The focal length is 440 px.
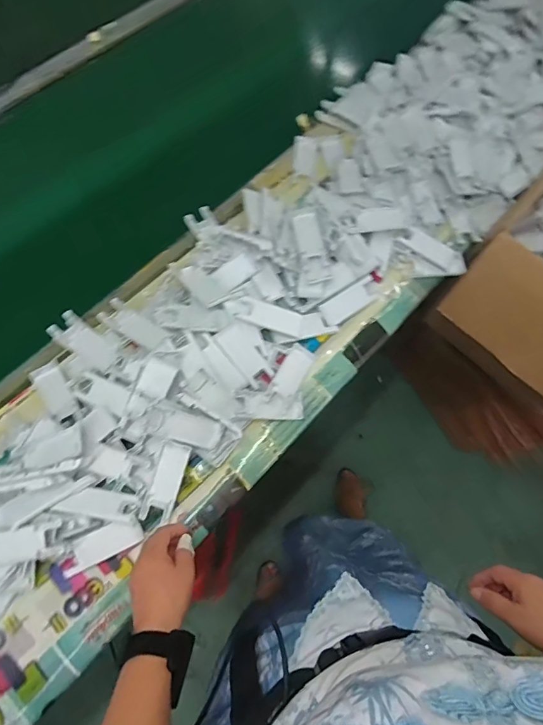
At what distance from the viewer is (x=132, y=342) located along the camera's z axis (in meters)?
0.642

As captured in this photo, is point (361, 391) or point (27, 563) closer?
point (27, 563)

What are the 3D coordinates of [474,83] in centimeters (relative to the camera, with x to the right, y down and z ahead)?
(36.9, -50.5, 82.0)

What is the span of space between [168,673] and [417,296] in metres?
0.591

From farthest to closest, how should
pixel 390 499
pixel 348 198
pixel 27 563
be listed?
pixel 390 499 > pixel 348 198 > pixel 27 563

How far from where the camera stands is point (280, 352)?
65.6 cm

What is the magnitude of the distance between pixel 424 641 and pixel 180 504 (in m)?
0.355

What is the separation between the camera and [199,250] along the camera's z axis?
0.688 m

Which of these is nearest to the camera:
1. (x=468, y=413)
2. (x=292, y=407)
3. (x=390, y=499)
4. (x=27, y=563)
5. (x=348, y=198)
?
(x=27, y=563)

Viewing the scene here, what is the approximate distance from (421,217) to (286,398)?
0.394 metres

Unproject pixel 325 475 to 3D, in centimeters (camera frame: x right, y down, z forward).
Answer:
(16.5, 34.3, 132.1)

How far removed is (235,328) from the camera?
0.640 metres

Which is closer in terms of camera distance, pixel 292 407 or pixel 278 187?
pixel 292 407

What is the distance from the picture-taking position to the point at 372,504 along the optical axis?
129.5 cm

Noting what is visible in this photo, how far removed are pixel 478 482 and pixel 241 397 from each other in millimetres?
1008

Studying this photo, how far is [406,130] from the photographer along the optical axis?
77.9 cm

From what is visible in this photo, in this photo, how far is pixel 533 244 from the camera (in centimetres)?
88.7

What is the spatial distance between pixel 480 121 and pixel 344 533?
0.823 m

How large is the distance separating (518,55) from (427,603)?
999 millimetres

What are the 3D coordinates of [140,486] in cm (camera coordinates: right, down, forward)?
(-17.2, 16.3, 58.0)

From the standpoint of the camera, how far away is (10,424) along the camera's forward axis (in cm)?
59.8

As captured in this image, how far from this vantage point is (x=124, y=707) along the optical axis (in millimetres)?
368

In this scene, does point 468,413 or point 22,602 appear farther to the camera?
point 468,413
